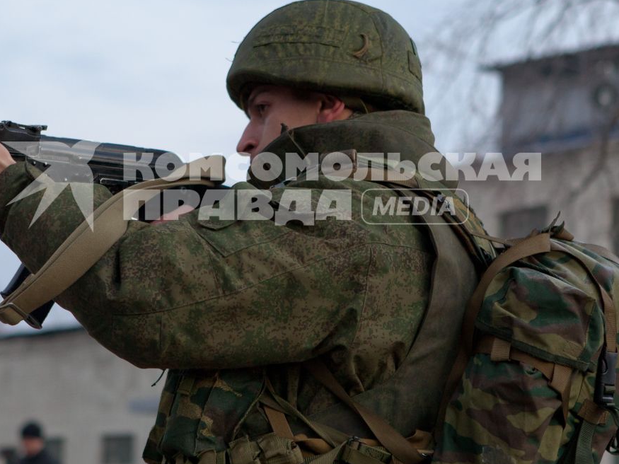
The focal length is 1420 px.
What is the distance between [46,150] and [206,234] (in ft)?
1.99

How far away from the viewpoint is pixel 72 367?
2793 cm

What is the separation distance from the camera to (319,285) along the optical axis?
2.34 meters

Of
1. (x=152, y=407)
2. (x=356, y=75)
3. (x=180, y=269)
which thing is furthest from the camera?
(x=152, y=407)

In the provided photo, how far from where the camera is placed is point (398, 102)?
2853 millimetres

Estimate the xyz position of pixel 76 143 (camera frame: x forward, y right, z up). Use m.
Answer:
(2.84, -0.47, 0.18)

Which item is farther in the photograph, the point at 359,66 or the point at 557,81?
the point at 557,81

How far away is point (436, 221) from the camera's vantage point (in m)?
2.52

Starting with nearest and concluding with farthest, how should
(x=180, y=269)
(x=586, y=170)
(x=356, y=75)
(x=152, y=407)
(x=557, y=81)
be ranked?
1. (x=180, y=269)
2. (x=356, y=75)
3. (x=557, y=81)
4. (x=586, y=170)
5. (x=152, y=407)

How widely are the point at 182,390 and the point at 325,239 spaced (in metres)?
0.38

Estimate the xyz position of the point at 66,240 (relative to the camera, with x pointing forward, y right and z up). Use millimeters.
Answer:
(2242, -385, -14)

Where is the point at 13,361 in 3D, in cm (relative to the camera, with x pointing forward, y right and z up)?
(2923, -613, -268)

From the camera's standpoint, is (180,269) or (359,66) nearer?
(180,269)

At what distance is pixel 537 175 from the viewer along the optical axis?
188 inches

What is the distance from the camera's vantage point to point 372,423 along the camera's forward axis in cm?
246

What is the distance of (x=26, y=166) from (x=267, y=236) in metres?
0.43

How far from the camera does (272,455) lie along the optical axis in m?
2.40

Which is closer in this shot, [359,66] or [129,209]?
[129,209]

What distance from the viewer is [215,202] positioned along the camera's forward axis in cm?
246

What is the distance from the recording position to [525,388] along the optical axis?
241 centimetres

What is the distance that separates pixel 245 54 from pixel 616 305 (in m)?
0.89

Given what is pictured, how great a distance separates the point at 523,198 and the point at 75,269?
1831 cm

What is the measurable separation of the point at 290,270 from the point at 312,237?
75mm
